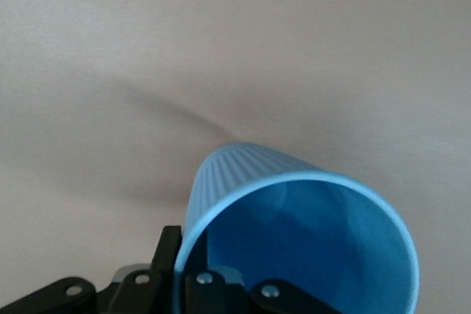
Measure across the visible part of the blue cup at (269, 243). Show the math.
Actual size ≈ 7.6 cm
Edges: (183, 243), (412, 243)
Apparent size = 412 - 183 = 229 px
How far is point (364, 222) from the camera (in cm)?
15.7
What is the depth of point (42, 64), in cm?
24.6
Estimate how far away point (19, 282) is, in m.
0.263
